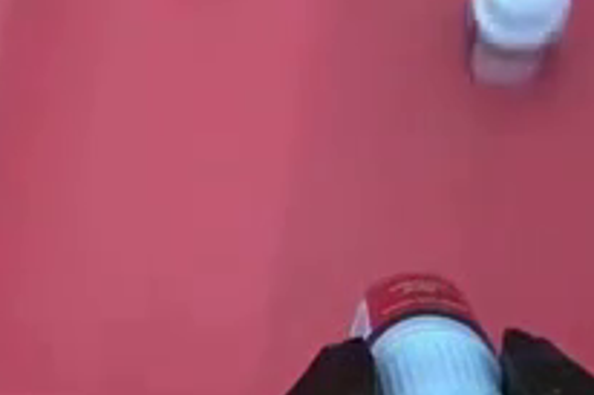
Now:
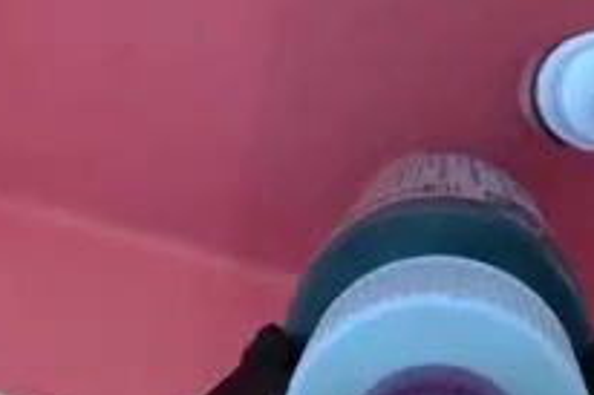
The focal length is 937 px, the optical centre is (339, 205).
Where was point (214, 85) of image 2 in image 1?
[227, 286]
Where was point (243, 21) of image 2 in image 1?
[251, 230]
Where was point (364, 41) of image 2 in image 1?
[356, 240]
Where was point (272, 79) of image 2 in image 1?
[278, 277]
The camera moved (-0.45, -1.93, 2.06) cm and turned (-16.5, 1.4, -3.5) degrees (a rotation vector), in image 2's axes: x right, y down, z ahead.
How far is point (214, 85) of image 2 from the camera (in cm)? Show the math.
Match in image 1: (227, 286)
Lens distortion: small
Without the rotation = (227, 286) rotated by (16.5, -1.4, 3.5) degrees = (205, 5)
Disparity in y = 5 - 85 = -80 px
Pixels from centre = 5 - 205 = -200 px
Depth = (focal length * move down - pixels from centre * move ahead) / disparity = (937 * (-1.93) - (-200) * 2.06) / (-80) = (-1808.41 - (-412)) / (-80) = -1396.41 / (-80) = 17.5 cm
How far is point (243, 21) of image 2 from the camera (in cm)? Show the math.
Match in image 1: (251, 230)
Lens distortion: small
Without the rotation = (251, 230) rotated by (16.5, -1.4, 3.5) degrees = (231, -52)
Disparity in y = -52 - 21 = -73 px
Pixels from centre = -52 - 205 = -257 px
Depth = (focal length * move down - pixels from centre * move ahead) / disparity = (937 * (-1.93) - (-257) * 2.06) / (-73) = (-1808.41 - (-529.42)) / (-73) = -1278.99 / (-73) = 17.5 cm
